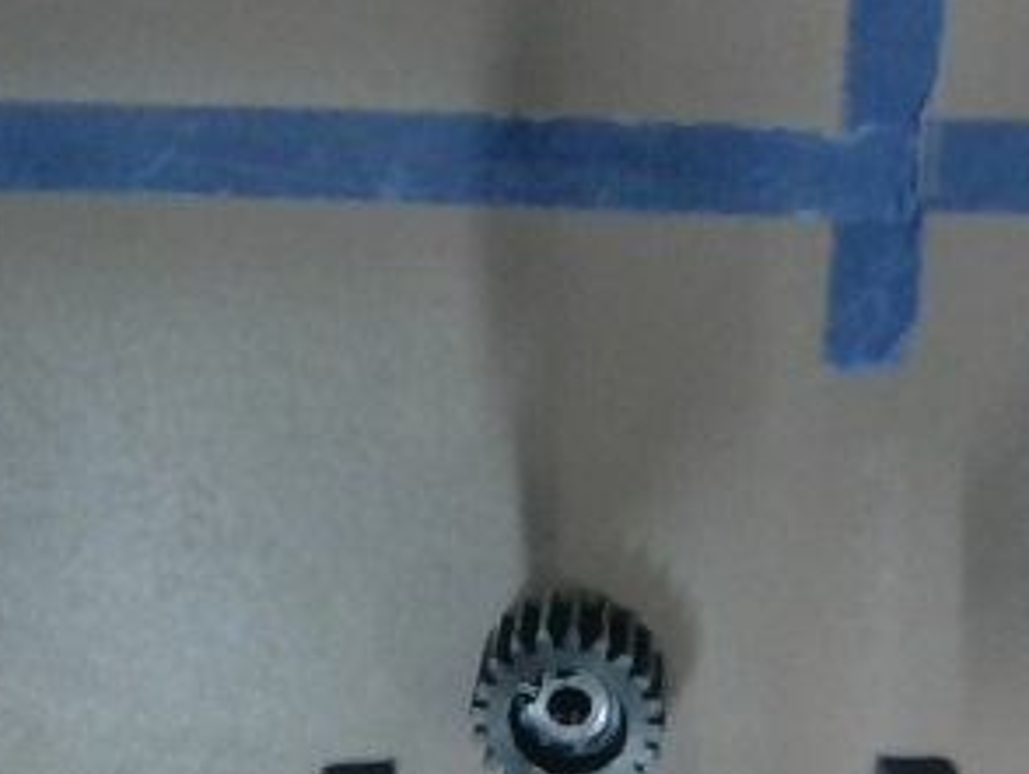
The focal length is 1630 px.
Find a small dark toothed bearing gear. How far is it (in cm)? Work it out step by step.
Pixel: (565, 705)
Opposite edges: (474, 695), (663, 695)
Apparent span = 663 - 474 = 189 px
Actual span: about 2.1 cm
Distance from the camera = focal length * actual span / apparent span = 1630 * 2.1 / 189 = 18.1 cm
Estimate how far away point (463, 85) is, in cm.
17.5
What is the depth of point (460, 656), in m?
0.19
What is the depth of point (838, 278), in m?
0.18
